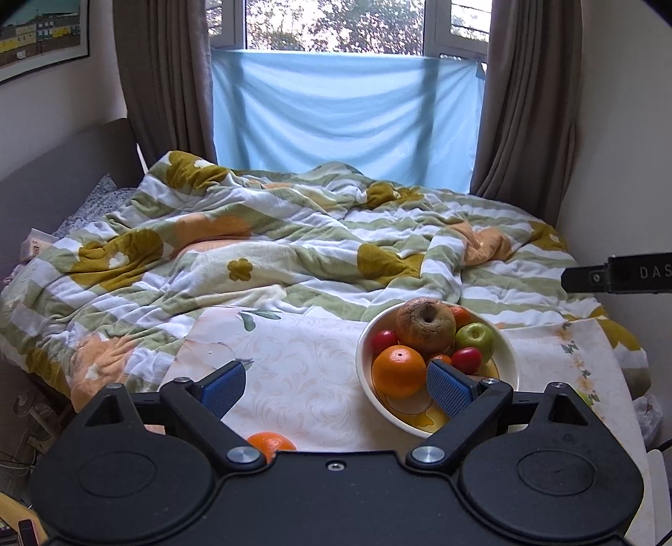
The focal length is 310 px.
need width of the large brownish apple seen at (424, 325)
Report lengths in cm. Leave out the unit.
7.1

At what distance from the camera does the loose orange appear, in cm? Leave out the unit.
25.2

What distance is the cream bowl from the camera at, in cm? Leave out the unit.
33.9

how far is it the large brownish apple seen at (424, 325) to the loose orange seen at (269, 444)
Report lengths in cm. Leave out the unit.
20.6

